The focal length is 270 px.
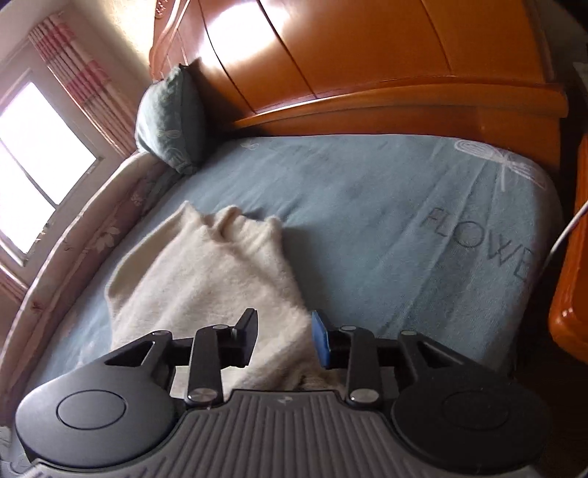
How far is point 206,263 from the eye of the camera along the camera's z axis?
0.966 ft

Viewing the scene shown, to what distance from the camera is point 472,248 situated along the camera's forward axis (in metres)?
0.17

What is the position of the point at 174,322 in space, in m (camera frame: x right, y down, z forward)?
(-0.111, 0.070, 0.256)

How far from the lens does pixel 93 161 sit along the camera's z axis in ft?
6.53

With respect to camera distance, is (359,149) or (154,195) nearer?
(359,149)

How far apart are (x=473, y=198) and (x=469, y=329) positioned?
116mm

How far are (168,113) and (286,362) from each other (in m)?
0.86

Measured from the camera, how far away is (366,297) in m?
0.20

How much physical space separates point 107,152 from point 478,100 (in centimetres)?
266.0

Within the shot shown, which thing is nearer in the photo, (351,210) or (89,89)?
(351,210)

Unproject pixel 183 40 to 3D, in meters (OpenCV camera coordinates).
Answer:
(-0.306, -0.646, 0.605)

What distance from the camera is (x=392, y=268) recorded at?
0.659ft

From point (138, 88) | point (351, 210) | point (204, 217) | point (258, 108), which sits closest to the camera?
point (351, 210)

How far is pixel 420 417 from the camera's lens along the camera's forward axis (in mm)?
48

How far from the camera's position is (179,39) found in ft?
2.06

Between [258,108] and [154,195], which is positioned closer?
[258,108]

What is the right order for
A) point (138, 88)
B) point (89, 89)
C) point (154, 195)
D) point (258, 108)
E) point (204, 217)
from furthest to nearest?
point (138, 88) > point (89, 89) > point (154, 195) > point (258, 108) > point (204, 217)

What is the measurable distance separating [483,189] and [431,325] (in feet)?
0.43

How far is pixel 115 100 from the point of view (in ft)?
5.72

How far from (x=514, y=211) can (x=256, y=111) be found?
58.6cm

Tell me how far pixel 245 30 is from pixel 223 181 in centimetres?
33.6

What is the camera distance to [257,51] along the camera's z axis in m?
0.41

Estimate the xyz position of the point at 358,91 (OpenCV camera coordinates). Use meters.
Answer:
(0.095, -0.208, 0.300)
